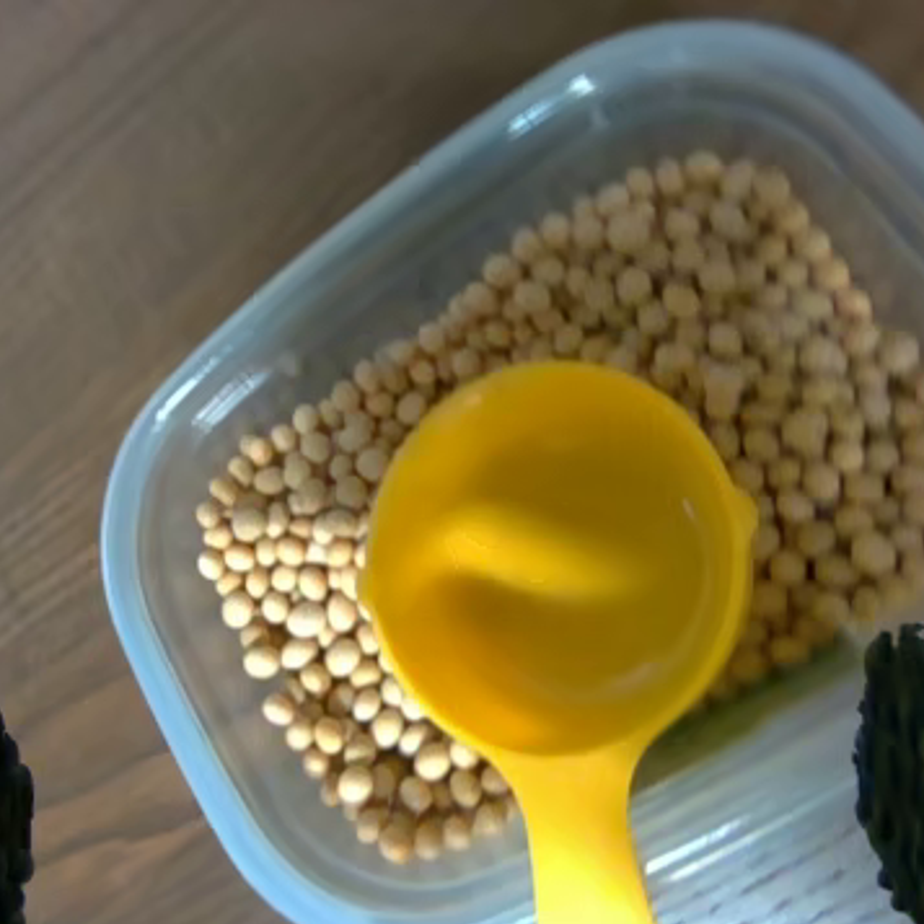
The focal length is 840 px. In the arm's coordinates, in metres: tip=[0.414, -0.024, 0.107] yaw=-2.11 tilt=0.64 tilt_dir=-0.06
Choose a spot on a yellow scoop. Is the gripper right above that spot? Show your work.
Yellow scoop: at (555, 578)
Spot straight below the gripper: (499, 711)
Gap right in the image ≈ 0.007 m
Gap up in the image ≈ 0.021 m
Image right, in the arm's axes = (cos(yaw), sin(yaw)) = (cos(-2.11), sin(-2.11)) = (-0.513, -0.858)
Image up, in the arm's axes = (-sin(yaw), cos(yaw)) = (0.858, -0.513)
Move = gap right · image right + gap up · image up = 0.007 · (-0.513, -0.858) + 0.021 · (0.858, -0.513) = (0.014, -0.017) m
Goal = tip + move = (0.414, -0.024) + (0.014, -0.017) = (0.428, -0.041) m
Length of the move = √(0.014² + (-0.017)²) = 0.022 m
Lined up (within 0.02 m)? 0.022 ≥ 0.02, so no
